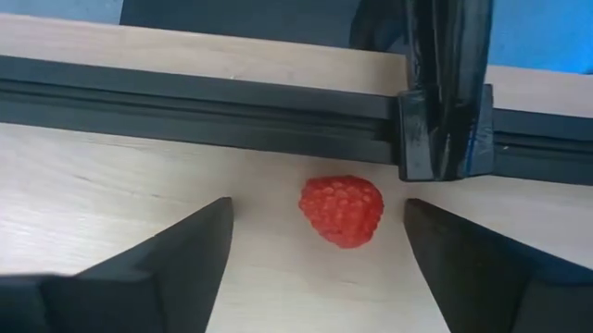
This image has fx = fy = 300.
- Any idea how wide the berry is? Round it.
- 3 cm.
